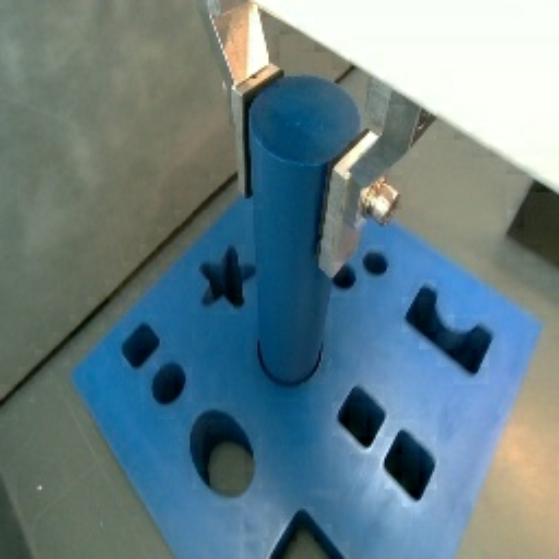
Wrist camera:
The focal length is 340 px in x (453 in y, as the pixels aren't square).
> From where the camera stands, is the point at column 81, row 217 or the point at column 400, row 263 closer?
point at column 400, row 263
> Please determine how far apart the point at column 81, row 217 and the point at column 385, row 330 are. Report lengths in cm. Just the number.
27.4
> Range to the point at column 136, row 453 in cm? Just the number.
20.4
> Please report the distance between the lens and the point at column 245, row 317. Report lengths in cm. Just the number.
24.1
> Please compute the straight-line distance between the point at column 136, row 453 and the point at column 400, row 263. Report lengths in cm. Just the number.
20.3
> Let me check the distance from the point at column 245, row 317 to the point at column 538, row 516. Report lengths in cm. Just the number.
20.8
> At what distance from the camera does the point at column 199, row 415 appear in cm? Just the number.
21.2
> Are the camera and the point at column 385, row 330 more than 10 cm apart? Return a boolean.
true
